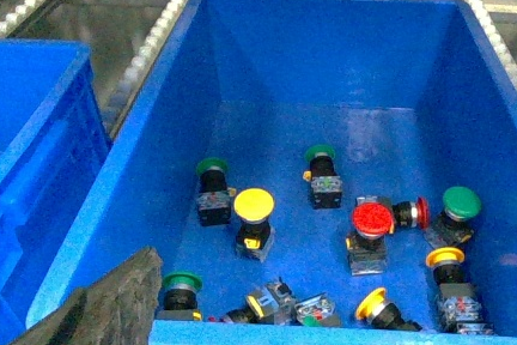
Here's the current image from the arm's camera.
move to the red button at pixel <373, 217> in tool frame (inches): right by 2, down by 8, forward by 12
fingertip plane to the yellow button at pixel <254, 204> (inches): 12
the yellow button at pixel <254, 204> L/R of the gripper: left
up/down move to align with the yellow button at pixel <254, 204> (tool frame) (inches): down by 8
